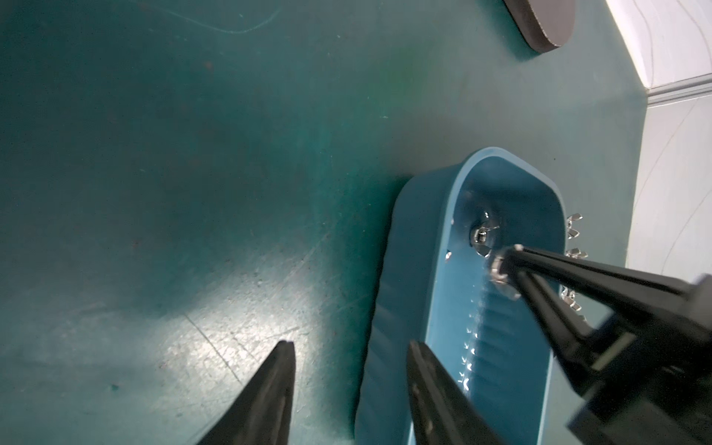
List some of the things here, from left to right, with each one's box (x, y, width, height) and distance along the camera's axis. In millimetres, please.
- blue plastic bin: [355, 147, 210, 298]; 137 mm
- dark brown object: [504, 0, 71, 53]; 268 mm

